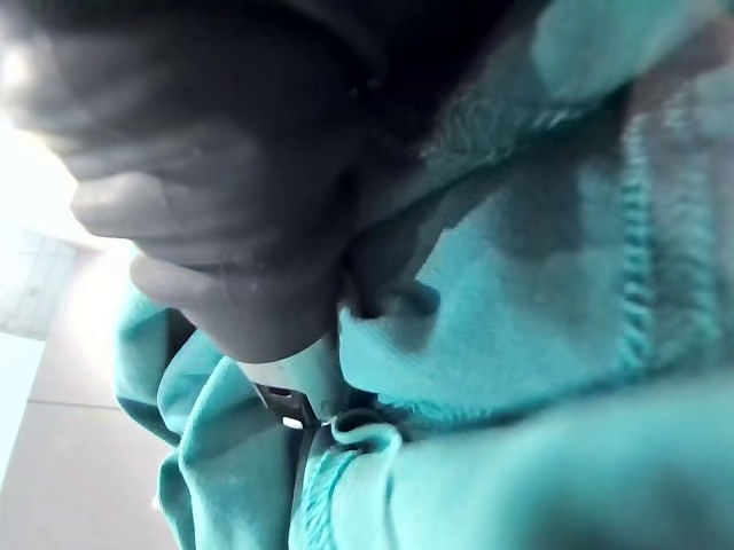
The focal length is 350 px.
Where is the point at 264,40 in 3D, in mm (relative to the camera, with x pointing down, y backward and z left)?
(-30, -42, 11)

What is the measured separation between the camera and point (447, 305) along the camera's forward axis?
0.067m

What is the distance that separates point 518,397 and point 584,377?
0.011 metres

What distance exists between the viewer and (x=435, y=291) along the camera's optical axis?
0.225ft

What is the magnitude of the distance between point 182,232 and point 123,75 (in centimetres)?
2.2

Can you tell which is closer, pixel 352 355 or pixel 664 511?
pixel 664 511

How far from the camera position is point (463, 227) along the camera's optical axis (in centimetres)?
6.6

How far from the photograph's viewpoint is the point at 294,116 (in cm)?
4.9

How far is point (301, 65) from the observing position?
0.046 meters

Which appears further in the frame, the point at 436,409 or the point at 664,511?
the point at 436,409

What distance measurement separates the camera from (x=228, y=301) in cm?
6.5

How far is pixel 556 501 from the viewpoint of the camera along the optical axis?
52mm

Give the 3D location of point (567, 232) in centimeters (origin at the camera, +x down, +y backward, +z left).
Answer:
(-1.0, -6.1, -3.7)

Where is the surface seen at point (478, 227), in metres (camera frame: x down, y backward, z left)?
(-0.011, -0.063, -0.022)

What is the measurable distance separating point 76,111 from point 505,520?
0.271ft

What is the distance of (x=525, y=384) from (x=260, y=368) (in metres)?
0.055

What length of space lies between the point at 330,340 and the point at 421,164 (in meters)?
0.040

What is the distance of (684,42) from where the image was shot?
0.049 m

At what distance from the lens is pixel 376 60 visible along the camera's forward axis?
0.052 metres

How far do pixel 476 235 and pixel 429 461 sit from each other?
4.4 cm
